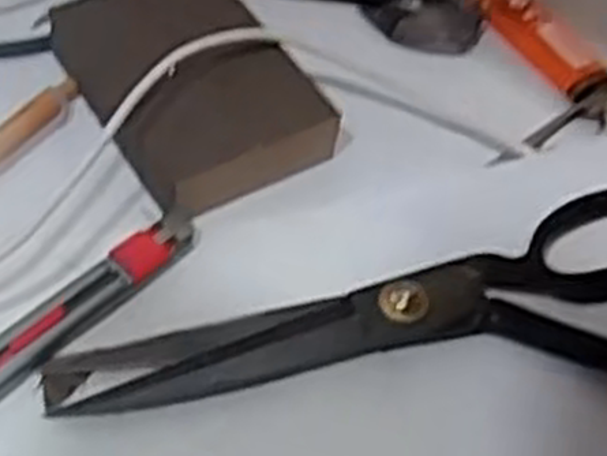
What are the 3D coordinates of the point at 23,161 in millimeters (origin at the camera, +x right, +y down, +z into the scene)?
(-103, -24, 393)

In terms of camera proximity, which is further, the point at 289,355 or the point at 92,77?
the point at 92,77

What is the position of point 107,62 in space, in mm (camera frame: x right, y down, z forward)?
(-72, -61, 393)

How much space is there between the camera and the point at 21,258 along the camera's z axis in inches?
14.49

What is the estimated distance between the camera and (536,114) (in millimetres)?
431

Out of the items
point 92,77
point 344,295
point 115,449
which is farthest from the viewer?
point 92,77

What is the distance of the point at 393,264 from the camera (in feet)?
1.22

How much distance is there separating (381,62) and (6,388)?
0.667 ft

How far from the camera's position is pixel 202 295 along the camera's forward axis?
36.0 cm

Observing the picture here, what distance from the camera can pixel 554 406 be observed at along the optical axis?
35.4cm

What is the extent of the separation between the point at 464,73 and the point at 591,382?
0.14 metres

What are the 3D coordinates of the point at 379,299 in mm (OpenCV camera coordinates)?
(24, 23, 358)

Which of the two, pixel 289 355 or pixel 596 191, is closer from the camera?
pixel 289 355

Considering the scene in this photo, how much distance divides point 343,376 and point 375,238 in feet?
0.17

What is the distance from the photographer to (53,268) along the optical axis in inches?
14.42

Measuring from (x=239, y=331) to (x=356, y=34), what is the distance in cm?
15.5

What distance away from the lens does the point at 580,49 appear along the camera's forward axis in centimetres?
44.4

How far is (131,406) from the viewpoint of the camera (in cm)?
33.7

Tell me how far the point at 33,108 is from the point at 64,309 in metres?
0.09

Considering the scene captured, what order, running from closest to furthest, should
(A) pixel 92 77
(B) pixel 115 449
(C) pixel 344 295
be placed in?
1. (B) pixel 115 449
2. (C) pixel 344 295
3. (A) pixel 92 77

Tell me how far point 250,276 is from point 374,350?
47 mm

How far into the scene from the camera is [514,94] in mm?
438
